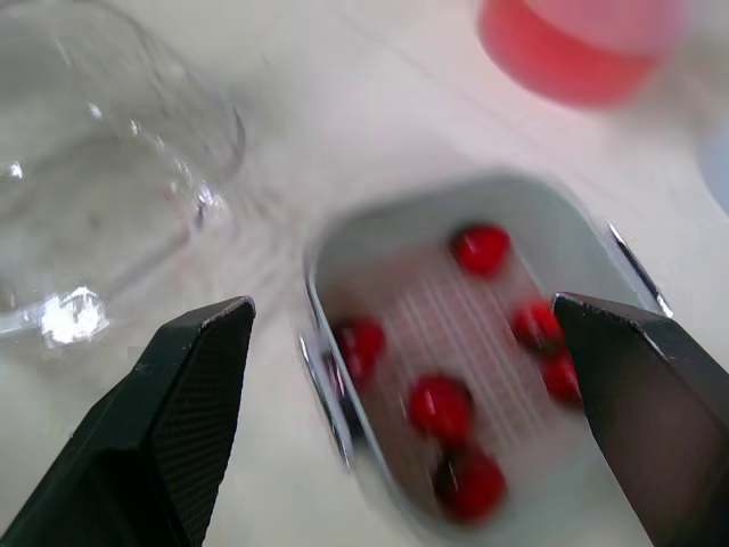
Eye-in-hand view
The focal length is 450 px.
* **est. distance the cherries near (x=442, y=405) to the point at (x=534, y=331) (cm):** 6.5
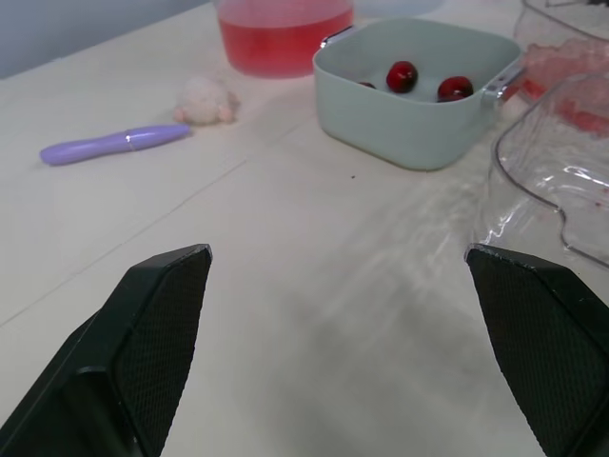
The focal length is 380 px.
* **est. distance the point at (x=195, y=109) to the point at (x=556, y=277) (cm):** 34.8
